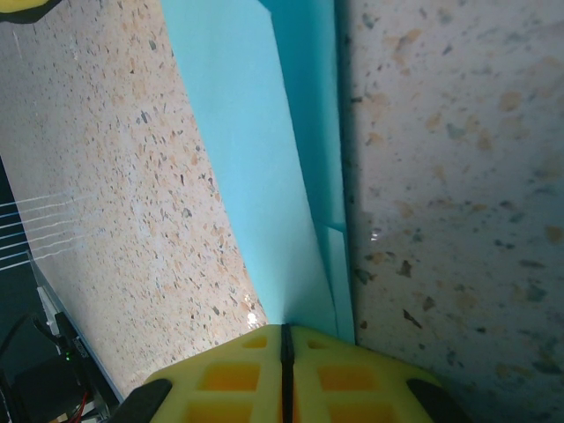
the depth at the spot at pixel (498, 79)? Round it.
About 2in.
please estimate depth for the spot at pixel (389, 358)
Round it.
About 3in.
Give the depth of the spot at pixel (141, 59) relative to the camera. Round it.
About 5in.
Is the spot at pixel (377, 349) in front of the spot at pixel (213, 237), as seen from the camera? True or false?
True.
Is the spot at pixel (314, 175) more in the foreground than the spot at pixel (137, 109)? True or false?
True.
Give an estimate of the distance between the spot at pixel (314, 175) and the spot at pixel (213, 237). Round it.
About 2in.
